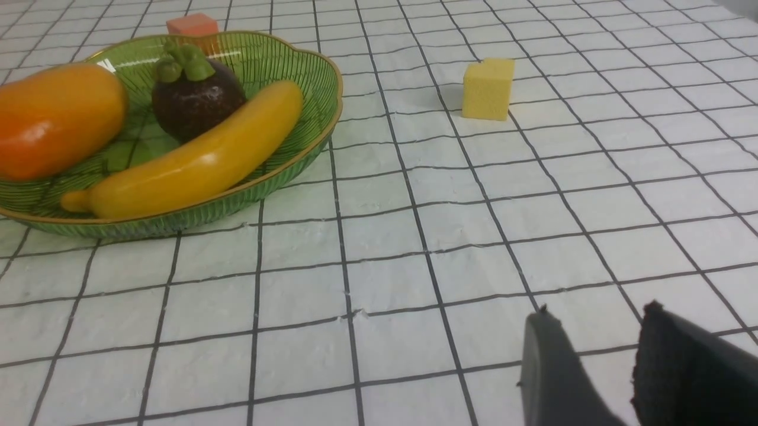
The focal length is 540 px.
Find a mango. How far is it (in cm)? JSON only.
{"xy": [57, 118], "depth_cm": 34.2}
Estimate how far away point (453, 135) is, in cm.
39.9
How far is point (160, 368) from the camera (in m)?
0.254
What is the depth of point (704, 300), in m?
0.274
